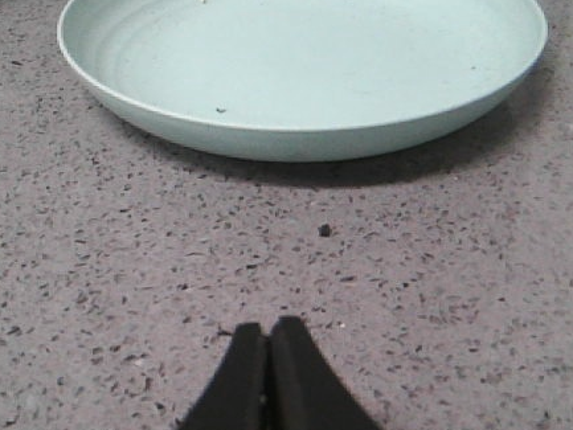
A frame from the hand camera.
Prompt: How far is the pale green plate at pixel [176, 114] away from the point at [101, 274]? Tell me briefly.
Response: Close to 5.6 cm.

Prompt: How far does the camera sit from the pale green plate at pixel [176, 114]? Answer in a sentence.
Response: It's roughly 20.7 cm from the lens.

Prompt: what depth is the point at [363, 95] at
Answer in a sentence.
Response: Its depth is about 26.4 cm.

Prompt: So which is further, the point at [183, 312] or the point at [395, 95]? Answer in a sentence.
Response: The point at [395, 95] is further.

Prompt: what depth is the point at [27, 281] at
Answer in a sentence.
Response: The camera is 18.9 cm from the point at [27, 281].

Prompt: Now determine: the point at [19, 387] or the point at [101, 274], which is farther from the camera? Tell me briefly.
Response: Probably the point at [101, 274].

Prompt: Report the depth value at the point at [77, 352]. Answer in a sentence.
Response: It's roughly 16.9 cm from the lens.

